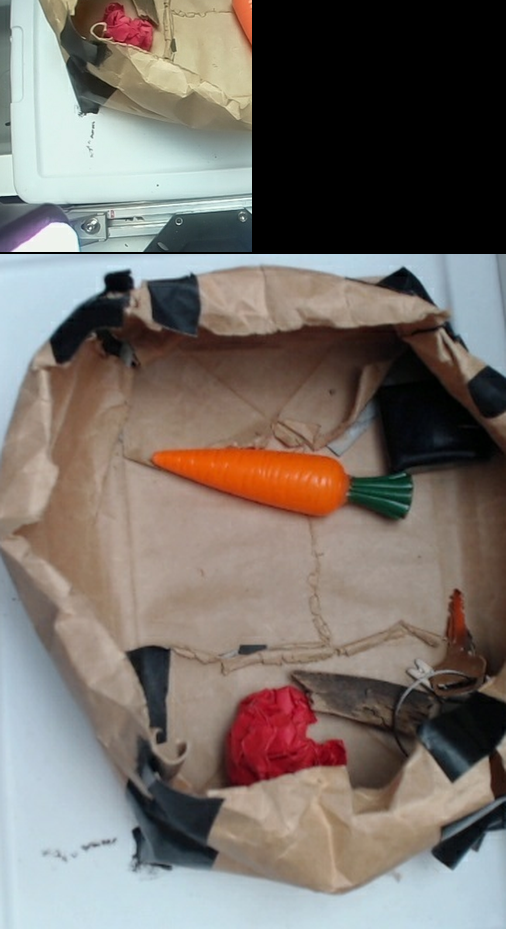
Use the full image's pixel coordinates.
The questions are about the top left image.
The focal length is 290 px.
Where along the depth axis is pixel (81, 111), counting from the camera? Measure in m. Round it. 0.31 m
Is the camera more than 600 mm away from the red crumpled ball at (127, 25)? No
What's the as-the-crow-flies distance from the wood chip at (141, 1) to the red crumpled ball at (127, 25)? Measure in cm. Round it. 4 cm
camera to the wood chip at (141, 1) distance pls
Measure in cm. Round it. 30 cm
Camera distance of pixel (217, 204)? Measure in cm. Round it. 28 cm
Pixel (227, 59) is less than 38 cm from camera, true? Yes
